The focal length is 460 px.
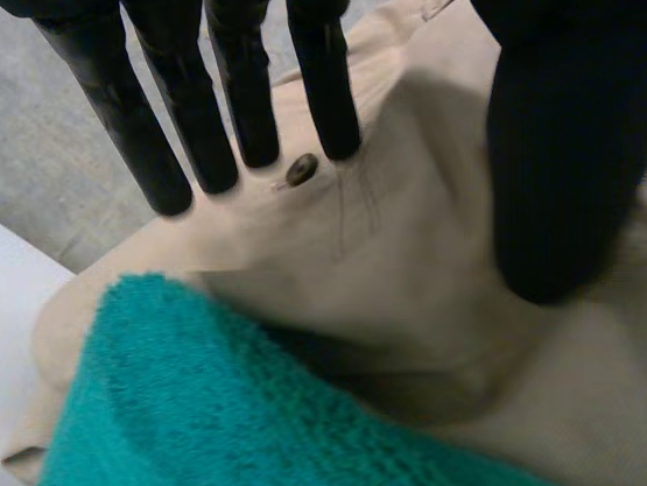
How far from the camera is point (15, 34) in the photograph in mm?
434

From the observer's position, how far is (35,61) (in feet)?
1.46

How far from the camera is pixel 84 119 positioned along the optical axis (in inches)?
18.48

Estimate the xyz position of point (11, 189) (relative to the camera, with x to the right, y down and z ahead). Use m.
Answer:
(-0.320, -0.055, 0.461)

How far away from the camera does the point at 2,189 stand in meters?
0.46

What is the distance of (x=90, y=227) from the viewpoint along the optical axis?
49.4 cm

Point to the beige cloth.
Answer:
(408, 260)

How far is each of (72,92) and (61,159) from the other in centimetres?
6.9

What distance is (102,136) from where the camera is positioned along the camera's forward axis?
1.567 ft

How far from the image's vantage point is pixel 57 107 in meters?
0.46

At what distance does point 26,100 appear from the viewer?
0.45m

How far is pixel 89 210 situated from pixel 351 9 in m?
0.38

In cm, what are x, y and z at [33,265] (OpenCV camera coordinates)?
(-28.6, 2.2, 44.2)

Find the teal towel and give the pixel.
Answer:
[234,435]

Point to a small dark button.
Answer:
(301, 169)
